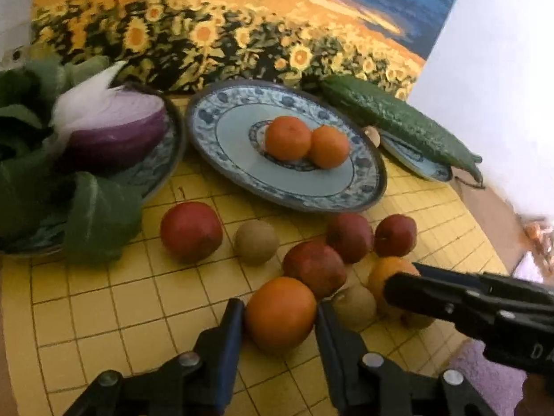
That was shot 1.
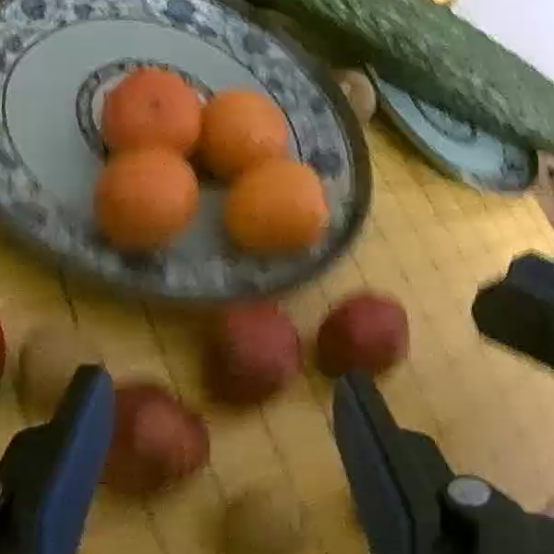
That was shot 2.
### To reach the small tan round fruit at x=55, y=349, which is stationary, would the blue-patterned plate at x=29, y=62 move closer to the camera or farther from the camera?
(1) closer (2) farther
1

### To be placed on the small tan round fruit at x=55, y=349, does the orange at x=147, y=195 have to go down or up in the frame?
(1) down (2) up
1

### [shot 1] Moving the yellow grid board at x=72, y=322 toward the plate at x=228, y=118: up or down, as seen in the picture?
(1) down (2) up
2

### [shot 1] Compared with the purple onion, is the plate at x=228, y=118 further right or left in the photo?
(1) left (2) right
2

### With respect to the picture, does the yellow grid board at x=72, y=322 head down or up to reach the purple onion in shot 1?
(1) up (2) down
1

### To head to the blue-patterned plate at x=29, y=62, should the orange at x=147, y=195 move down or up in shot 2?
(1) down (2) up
2

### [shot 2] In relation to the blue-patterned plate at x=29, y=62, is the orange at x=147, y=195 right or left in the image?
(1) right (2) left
1

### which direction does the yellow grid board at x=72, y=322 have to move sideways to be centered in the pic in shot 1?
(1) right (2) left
1

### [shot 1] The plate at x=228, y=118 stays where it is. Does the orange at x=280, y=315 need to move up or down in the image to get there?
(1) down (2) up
2

